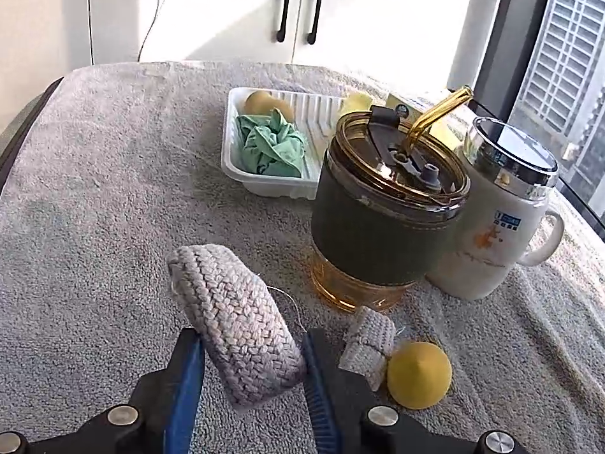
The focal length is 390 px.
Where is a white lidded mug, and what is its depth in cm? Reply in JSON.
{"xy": [496, 229], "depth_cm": 22.8}
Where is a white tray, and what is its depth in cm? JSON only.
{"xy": [234, 153], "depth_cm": 35.0}
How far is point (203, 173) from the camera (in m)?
0.362
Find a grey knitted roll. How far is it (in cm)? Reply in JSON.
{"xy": [238, 322], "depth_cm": 11.1}
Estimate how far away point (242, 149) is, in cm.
37.7
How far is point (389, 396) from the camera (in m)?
0.210
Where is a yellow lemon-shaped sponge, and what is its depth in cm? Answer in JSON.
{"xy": [419, 376], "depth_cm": 19.2}
